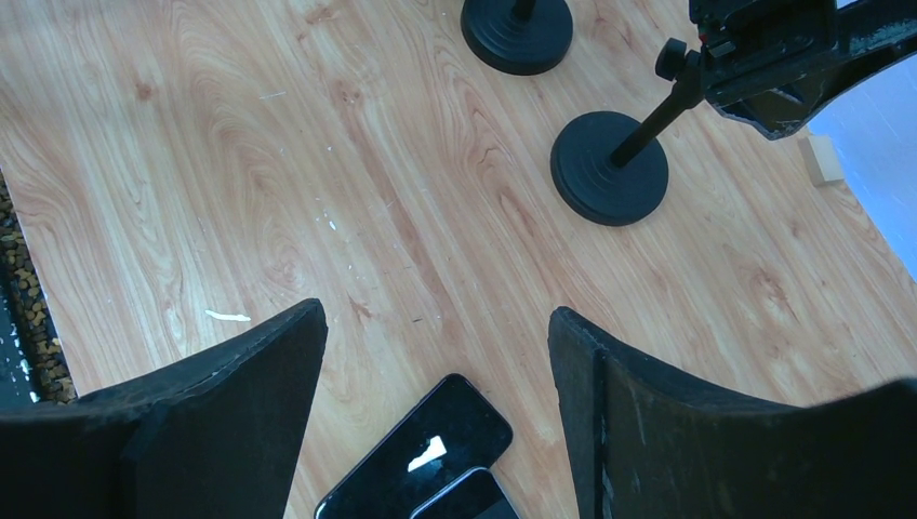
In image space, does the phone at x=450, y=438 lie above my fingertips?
No
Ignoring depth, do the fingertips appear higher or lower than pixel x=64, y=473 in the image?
Higher
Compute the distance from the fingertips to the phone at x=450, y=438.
Approx. 23.1 cm
